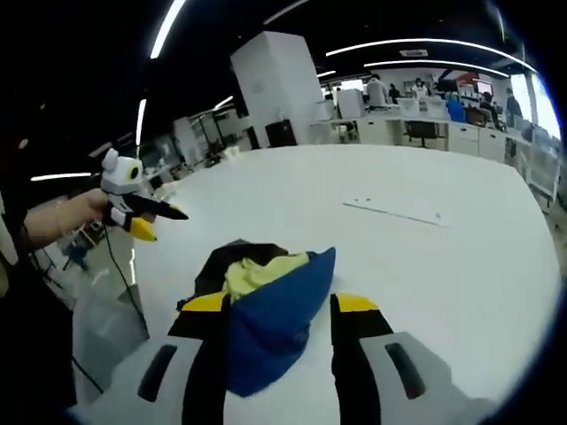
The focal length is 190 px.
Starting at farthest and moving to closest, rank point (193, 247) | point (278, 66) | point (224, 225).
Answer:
point (278, 66), point (224, 225), point (193, 247)

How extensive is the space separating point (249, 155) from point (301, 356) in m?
1.465

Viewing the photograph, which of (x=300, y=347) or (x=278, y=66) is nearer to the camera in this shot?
(x=300, y=347)

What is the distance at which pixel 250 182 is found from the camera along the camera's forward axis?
0.854m

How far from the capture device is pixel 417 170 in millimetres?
518

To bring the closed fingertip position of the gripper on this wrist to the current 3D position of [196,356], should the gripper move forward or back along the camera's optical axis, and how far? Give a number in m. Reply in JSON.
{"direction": "back", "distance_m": 0.077}

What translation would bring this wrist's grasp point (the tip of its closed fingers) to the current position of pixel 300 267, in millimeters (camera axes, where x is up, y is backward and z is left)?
(-21, -129, -18)

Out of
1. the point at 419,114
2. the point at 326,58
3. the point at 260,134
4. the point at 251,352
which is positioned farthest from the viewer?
the point at 326,58

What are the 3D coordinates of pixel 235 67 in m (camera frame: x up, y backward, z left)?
(2.692, -2.623, 0.823)

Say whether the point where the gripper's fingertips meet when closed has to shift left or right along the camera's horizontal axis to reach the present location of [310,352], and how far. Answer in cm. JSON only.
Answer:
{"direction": "right", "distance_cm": 2.9}

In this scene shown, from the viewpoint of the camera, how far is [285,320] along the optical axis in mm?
198

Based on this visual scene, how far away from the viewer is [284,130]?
8.510 feet

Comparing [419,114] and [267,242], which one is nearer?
[267,242]

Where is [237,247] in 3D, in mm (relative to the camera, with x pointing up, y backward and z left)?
(-64, -343, 79)

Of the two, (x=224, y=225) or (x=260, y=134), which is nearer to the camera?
(x=224, y=225)

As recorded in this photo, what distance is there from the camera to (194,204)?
83.1 centimetres

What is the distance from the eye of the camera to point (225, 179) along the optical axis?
1044mm

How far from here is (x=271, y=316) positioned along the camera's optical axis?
8.02 inches

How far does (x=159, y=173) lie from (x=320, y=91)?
499.8 centimetres

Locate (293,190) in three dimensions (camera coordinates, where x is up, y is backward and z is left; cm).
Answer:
(7.8, -64.2, -4.7)

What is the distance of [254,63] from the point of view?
235.2 cm

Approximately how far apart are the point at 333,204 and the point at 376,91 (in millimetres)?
4015

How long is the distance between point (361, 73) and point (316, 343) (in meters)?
7.406

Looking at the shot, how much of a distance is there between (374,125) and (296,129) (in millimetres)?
1250

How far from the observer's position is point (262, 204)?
61.6 cm

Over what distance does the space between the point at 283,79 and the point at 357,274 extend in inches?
114.88

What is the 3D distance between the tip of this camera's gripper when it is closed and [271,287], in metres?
0.120
